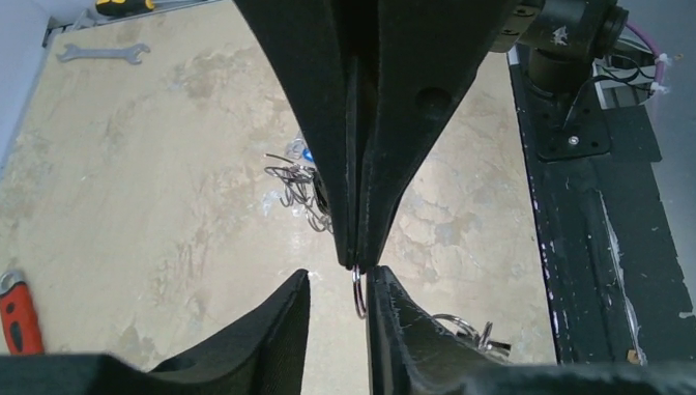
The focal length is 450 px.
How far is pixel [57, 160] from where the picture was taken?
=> 0.636 m.
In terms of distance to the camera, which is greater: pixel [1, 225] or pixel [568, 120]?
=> Pixel [1, 225].
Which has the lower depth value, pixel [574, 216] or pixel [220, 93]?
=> Pixel [574, 216].
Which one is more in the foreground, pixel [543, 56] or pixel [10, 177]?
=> Pixel [543, 56].
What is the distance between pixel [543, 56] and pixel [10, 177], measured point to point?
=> 0.711 m.
